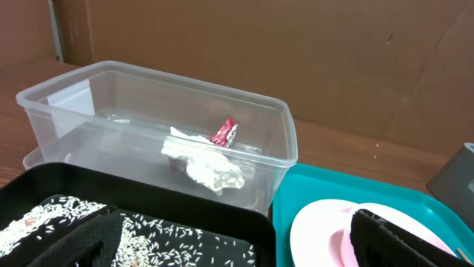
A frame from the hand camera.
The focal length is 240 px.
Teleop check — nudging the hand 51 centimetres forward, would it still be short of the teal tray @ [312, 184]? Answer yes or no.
No.
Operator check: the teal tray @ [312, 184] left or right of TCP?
Right.
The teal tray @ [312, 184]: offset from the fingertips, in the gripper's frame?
12.3 centimetres right, 17.7 centimetres down, 25.0 centimetres forward.
